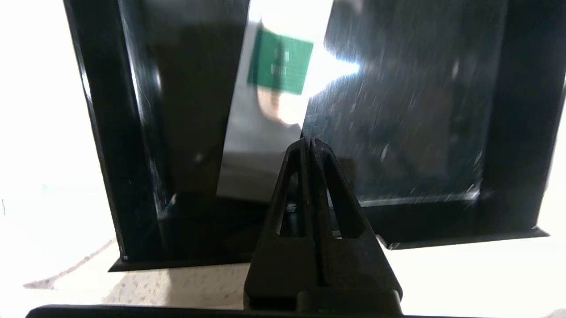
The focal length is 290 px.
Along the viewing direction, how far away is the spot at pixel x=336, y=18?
Roughly 145 mm.
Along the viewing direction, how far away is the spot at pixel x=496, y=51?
Roughly 152 mm.
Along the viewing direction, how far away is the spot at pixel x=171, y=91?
Roughly 149 mm.
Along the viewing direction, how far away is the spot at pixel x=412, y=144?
Roughly 164 mm.
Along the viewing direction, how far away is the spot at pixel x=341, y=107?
Roughly 156 mm.
